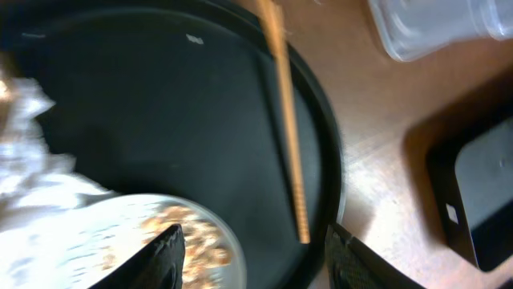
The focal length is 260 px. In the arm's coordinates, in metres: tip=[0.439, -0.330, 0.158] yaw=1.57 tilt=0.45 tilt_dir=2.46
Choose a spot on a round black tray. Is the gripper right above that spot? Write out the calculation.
Round black tray: at (152, 68)
Where the gripper would land: (205, 161)
Offset right in the picture ≈ -0.045 m
Offset up in the picture ≈ 0.085 m
Picture right, in the arm's axes = (cos(yaw), sin(yaw)) = (cos(1.57), sin(1.57)) = (0.001, 1.000)
Picture up, in the arm's axes = (-sin(yaw), cos(yaw)) = (-1.000, 0.001)
Move = offset right × picture right + offset up × picture up = -0.045 × (0.001, 1.000) + 0.085 × (-1.000, 0.001) = (-0.085, -0.045) m
Goal = tip + move = (0.439, -0.330) + (-0.085, -0.045) = (0.354, -0.375) m
Distance to move = √((-0.085)² + (-0.045)²) = 0.096 m
Lined up (within 0.02 m)? 0.096 ≥ 0.02, so no
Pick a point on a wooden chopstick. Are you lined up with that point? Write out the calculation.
Wooden chopstick: at (271, 17)
Where the gripper would land: (205, 161)
Offset right in the picture ≈ 0.063 m
Offset up in the picture ≈ 0.139 m
Picture right, in the arm's axes = (cos(yaw), sin(yaw)) = (cos(1.57), sin(1.57)) = (0.001, 1.000)
Picture up, in the arm's axes = (-sin(yaw), cos(yaw)) = (-1.000, 0.001)
Move = offset right × picture right + offset up × picture up = 0.063 × (0.001, 1.000) + 0.139 × (-1.000, 0.001) = (-0.139, 0.063) m
Goal = tip + move = (0.439, -0.330) + (-0.139, 0.063) = (0.300, -0.267) m
Distance to move = √((-0.139)² + 0.063²) = 0.153 m
Lined up (within 0.02 m)? 0.153 ≥ 0.02, so no
